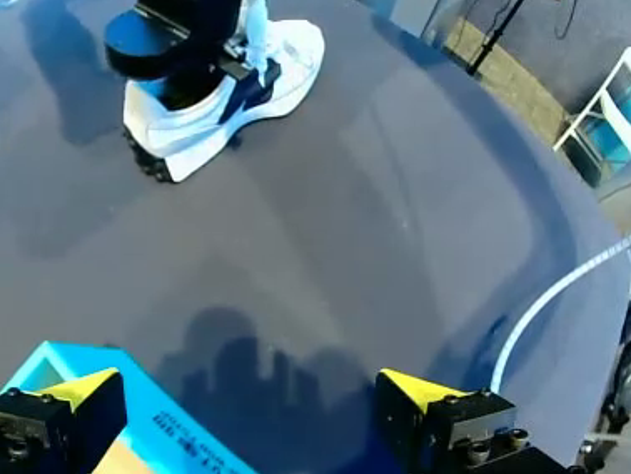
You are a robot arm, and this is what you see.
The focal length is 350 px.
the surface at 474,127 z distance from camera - 48.3 centimeters
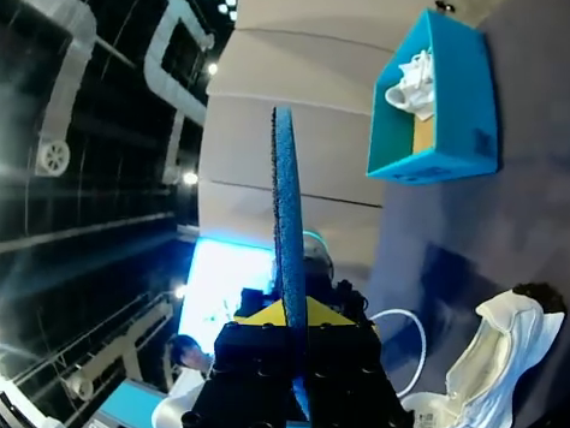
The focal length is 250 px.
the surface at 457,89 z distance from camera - 30.1 centimeters
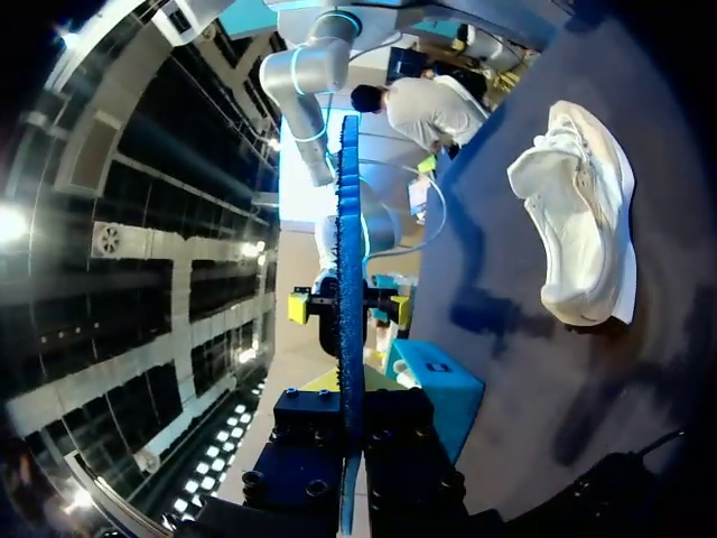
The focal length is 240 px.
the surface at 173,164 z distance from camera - 282.9 centimeters
